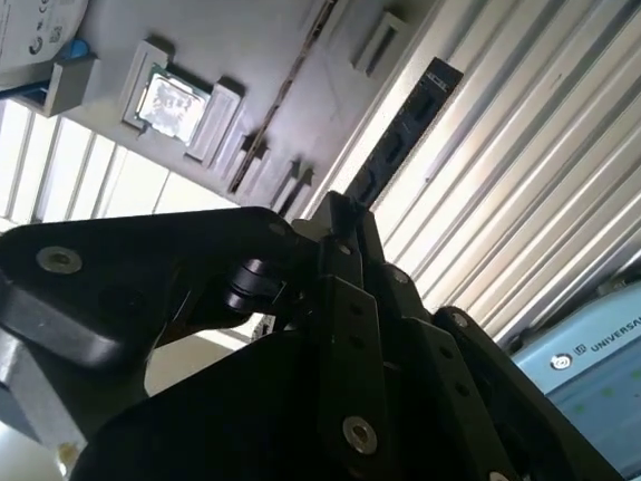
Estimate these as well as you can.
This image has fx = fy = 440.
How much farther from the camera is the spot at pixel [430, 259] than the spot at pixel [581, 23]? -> 8.7 centimeters
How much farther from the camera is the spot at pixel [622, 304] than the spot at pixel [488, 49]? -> 5.6 centimeters
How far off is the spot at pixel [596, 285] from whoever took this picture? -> 35.1 centimeters
